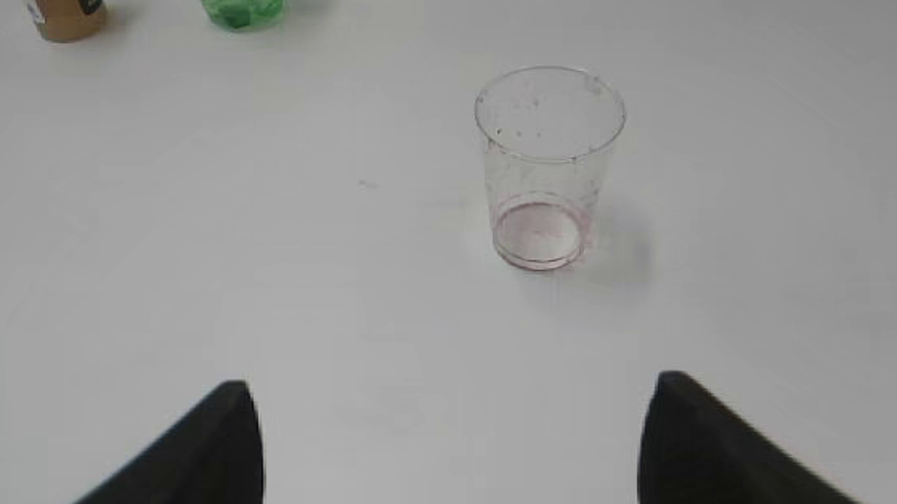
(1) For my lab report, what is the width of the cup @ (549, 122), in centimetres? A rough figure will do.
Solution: 6 centimetres
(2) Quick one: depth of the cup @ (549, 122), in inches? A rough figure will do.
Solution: 16 inches
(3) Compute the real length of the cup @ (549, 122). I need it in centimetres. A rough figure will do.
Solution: 11 centimetres
